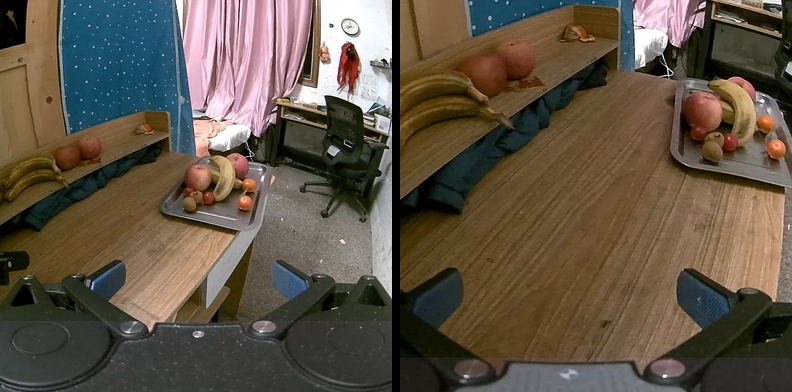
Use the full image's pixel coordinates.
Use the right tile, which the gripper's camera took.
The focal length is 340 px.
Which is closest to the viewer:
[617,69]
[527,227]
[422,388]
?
[422,388]

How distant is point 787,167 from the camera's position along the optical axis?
44.3 centimetres

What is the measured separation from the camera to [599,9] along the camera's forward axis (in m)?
0.615

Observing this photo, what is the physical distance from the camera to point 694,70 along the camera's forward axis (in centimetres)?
229.5

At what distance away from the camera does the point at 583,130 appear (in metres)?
0.496

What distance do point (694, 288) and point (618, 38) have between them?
0.632 metres

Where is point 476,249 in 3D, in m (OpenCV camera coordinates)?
(-0.120, 0.055, 0.322)

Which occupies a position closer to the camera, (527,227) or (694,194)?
(527,227)

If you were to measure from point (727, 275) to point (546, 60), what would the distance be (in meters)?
0.444

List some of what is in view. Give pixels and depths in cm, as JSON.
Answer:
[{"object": "shelf", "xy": [459, 148], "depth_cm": 34.9}]

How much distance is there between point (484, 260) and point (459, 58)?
0.942 feet

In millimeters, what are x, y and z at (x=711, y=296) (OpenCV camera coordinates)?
(41, 35, 111)

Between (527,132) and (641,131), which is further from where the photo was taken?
(641,131)

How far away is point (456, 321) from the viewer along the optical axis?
0.259 meters

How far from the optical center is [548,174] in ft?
1.365

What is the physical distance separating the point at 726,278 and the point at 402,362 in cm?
30.5

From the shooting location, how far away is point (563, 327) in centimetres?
26.5

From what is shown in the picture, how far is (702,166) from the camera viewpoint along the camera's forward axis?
1.362 feet
